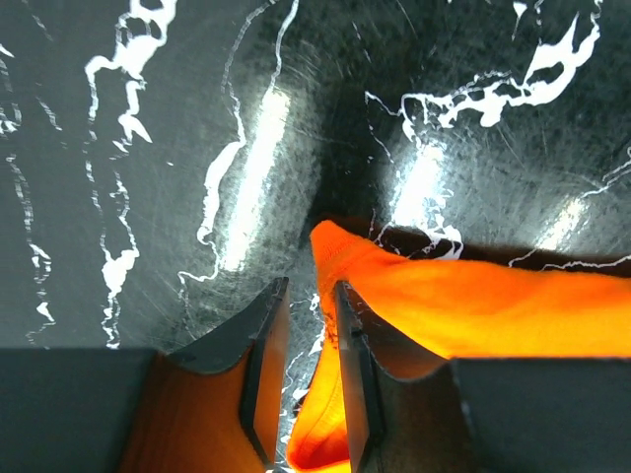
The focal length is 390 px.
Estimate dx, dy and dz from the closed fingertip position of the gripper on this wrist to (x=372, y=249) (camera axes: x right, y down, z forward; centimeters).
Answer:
(2.5, -1.5, 0.9)

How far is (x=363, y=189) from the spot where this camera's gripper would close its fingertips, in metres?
0.044

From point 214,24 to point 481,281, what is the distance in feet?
0.460

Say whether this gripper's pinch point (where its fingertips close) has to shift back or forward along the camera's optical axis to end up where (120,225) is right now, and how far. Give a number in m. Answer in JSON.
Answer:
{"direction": "forward", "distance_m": 0.019}

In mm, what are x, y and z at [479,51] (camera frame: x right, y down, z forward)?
(54, -63, 126)

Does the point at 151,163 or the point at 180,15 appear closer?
the point at 180,15

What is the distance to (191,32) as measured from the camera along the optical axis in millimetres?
132

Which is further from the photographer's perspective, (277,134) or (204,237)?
(204,237)

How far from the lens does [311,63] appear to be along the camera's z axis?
0.436ft

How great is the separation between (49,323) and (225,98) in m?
0.154

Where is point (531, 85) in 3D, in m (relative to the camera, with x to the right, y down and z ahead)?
(0.073, -0.053, 0.129)

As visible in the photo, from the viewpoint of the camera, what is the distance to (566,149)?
0.137 meters

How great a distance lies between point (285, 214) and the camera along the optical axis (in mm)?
159

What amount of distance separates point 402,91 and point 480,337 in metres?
0.106

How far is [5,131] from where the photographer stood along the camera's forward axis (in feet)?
0.506

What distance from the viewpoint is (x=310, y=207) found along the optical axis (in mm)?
156

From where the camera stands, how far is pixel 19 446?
0.029m

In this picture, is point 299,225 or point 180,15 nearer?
point 180,15

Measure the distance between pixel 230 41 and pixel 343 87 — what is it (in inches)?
1.67

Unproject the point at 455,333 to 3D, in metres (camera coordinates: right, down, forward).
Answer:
(0.060, 0.040, 0.165)

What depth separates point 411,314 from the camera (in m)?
0.165

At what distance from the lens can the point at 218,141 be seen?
0.486 feet

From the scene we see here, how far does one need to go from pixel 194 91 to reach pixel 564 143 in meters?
0.135

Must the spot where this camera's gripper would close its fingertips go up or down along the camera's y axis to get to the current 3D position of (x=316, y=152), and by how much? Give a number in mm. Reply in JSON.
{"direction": "up", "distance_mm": 53}

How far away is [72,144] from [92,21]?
4.8cm
